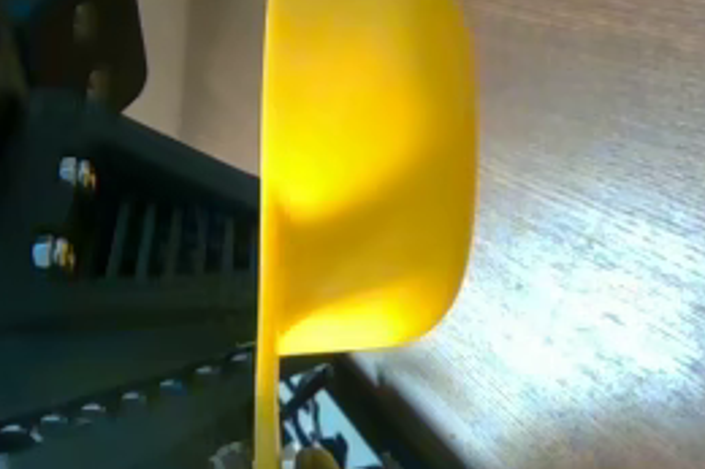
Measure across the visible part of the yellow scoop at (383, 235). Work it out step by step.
Physical span: about 2.7 cm
Edges: (262, 232), (471, 238)
Span in pixels = sqrt((471 - 262)^2 + (238 - 232)^2) = 209 px
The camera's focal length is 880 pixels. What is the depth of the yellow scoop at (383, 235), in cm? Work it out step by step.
Distance from the camera = focal length * physical span / span in pixels = 880 * 2.7 / 209 = 11.4 cm
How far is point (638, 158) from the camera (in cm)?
30.6
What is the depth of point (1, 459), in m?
0.141
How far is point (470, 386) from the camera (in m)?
0.403
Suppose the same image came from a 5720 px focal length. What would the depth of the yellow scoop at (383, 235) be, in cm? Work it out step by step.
Distance from the camera = focal length * physical span / span in pixels = 5720 * 2.7 / 209 = 73.9 cm
